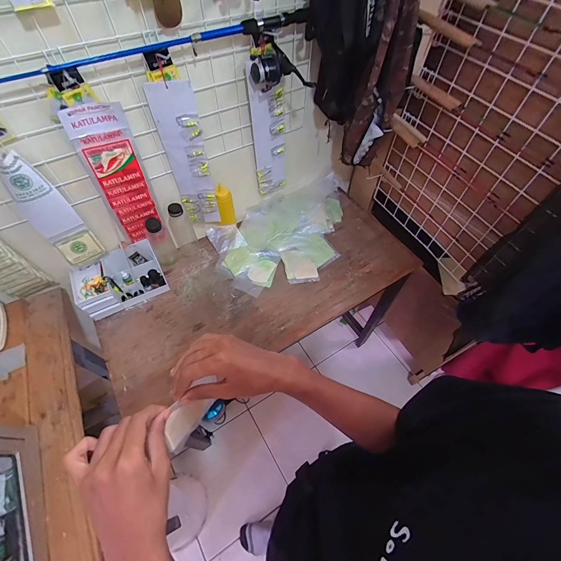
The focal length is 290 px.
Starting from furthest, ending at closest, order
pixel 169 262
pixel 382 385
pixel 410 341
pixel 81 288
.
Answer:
1. pixel 382 385
2. pixel 410 341
3. pixel 169 262
4. pixel 81 288

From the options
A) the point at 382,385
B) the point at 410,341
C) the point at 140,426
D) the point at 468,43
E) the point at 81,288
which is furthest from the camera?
the point at 382,385

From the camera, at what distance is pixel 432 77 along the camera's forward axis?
0.765 metres

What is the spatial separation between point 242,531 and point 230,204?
125.9 cm

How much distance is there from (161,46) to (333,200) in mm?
702

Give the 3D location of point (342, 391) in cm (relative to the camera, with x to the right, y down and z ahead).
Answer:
(9.0, 16.1, 42.5)

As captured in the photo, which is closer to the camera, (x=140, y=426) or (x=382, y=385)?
(x=140, y=426)

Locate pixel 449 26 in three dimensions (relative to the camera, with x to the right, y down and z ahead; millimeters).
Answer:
(391, -588, 678)

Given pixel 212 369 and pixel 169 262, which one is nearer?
pixel 212 369

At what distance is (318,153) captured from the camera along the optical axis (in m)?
1.026

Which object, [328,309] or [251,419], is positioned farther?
[251,419]

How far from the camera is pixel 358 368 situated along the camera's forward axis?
1.544 metres

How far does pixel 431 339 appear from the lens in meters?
1.185

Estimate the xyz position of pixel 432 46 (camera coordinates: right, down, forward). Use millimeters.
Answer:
(377, -582, 726)

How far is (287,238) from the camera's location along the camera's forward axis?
3.349ft

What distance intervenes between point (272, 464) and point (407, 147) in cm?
136.5

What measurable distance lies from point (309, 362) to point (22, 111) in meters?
1.397

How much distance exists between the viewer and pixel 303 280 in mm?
943

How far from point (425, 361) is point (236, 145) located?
1155mm

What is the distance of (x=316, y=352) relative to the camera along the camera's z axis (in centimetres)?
157.4

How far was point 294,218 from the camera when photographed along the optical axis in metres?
1.039

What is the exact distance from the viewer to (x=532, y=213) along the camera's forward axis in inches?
26.94

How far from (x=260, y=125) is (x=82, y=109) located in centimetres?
41.8
